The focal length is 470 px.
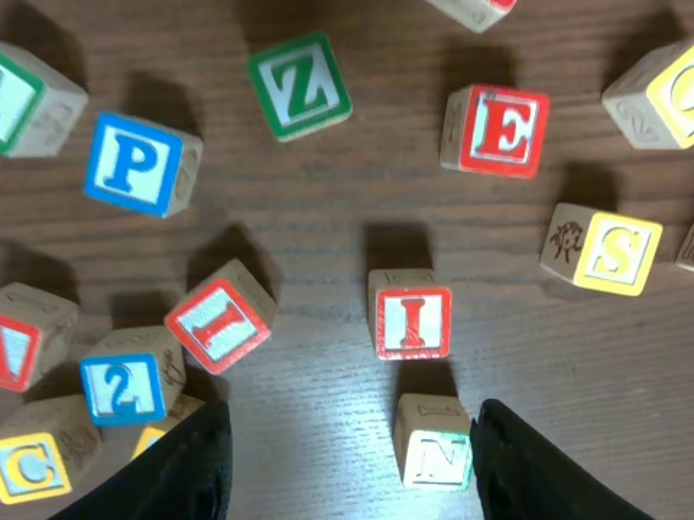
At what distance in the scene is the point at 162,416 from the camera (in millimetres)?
189

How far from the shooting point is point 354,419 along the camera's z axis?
0.23 m

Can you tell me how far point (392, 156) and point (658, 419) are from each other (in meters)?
0.19

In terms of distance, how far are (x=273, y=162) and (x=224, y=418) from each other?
128mm

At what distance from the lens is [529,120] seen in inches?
6.68

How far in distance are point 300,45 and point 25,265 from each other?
15.0 cm

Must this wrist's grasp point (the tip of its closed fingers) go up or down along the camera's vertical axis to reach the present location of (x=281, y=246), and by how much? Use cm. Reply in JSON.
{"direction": "up", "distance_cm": 4.0}

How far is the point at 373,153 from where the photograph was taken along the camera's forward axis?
199 mm

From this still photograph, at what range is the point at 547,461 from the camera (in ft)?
0.22

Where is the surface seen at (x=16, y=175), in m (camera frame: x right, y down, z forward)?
(-0.136, -0.035, 0.192)

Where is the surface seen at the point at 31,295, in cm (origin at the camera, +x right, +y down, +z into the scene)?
(-13.2, 1.5, 19.6)

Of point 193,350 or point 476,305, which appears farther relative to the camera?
point 476,305

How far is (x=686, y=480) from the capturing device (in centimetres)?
24.7

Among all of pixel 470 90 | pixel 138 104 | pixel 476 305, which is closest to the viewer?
pixel 470 90

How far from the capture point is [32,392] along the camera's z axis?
0.21 meters

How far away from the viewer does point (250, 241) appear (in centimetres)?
20.5

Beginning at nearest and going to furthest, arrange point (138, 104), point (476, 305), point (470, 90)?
1. point (470, 90)
2. point (138, 104)
3. point (476, 305)

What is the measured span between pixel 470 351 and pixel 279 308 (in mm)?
92

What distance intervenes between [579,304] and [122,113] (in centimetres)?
21.8

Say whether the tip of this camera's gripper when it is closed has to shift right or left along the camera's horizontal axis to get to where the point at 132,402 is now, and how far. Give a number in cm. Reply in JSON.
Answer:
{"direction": "left", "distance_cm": 8.5}

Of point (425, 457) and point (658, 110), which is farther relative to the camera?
point (425, 457)

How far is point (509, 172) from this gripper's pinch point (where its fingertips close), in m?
0.12

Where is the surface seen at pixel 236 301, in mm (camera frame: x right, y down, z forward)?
(-42, 16, 179)

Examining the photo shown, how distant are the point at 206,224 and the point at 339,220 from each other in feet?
0.19

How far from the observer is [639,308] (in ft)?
0.73

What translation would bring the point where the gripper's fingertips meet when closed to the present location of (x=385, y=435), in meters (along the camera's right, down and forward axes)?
(0.019, 0.053, 0.136)

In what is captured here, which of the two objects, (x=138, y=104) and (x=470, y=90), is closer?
(x=470, y=90)
